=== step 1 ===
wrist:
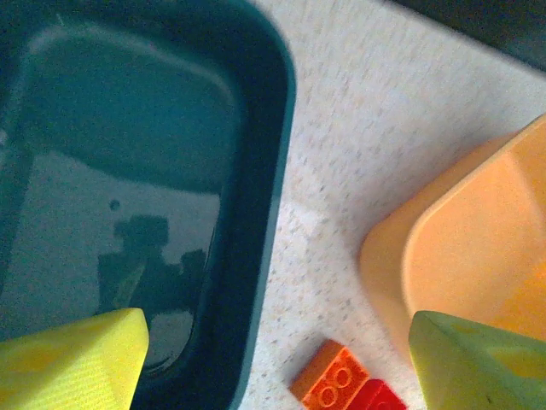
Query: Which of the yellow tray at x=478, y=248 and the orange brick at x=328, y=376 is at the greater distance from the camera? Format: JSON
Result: {"answer": "yellow tray"}
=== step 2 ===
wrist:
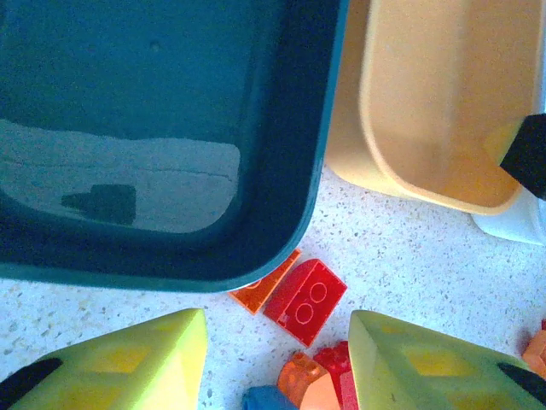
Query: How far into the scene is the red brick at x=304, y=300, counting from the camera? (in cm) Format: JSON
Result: {"answer_cm": 21.4}
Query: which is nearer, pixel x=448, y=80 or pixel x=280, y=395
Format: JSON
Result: {"answer": "pixel x=280, y=395"}
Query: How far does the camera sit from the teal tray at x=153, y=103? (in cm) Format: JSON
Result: {"answer_cm": 18.7}
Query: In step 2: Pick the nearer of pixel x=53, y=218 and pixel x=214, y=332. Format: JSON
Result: {"answer": "pixel x=53, y=218"}
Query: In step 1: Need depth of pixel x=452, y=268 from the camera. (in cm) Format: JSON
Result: {"answer_cm": 29.7}
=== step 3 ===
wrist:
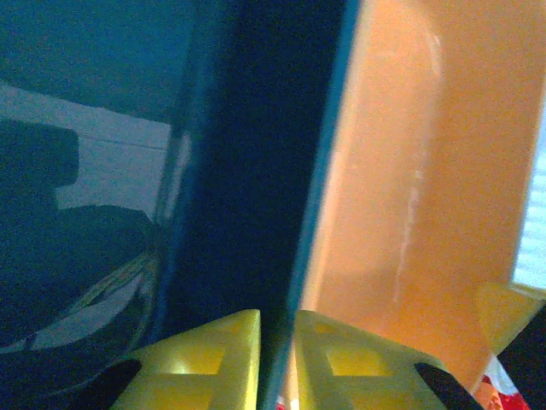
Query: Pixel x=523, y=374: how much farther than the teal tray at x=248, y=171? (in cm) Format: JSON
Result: {"answer_cm": 4.1}
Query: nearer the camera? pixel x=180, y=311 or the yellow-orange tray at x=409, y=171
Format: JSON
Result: {"answer": "pixel x=180, y=311"}
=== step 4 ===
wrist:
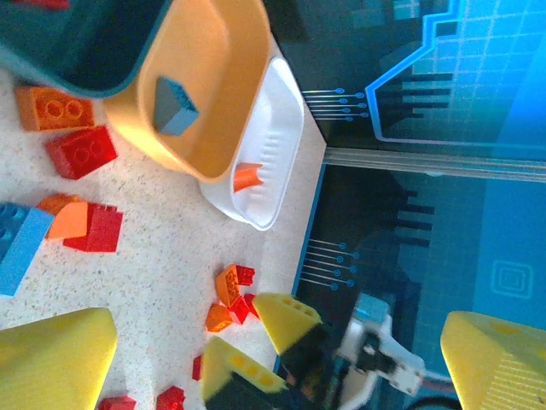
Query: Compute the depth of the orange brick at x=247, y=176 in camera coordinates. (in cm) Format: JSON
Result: {"answer_cm": 51.9}
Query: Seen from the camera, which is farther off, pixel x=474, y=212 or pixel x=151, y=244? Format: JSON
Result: {"answer": "pixel x=474, y=212"}
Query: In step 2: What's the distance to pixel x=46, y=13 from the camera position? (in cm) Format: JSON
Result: {"answer_cm": 16.4}
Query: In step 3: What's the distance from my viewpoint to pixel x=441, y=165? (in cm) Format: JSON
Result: {"answer_cm": 23.1}
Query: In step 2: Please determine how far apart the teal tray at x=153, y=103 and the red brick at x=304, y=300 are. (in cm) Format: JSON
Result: {"answer_cm": 15.1}
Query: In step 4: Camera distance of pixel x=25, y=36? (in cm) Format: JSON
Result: {"answer_cm": 24.5}
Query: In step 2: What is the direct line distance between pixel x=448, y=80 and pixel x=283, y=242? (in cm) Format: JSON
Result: {"answer_cm": 22.9}
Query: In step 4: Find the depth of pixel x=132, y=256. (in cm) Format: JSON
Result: {"answer_cm": 36.7}
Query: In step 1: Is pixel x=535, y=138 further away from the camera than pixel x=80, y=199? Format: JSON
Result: {"answer": true}
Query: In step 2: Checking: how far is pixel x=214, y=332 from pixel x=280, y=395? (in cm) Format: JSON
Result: {"answer_cm": 5.9}
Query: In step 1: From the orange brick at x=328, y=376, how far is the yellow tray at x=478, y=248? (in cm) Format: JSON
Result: {"answer_cm": 19.1}
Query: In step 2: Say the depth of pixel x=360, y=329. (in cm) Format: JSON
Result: {"answer_cm": 8.1}
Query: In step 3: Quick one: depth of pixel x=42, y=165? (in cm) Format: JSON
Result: {"answer_cm": 10.9}
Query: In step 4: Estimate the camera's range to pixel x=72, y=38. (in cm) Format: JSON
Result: {"answer_cm": 27.4}
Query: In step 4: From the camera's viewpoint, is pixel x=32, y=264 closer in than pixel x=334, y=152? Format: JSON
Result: {"answer": true}
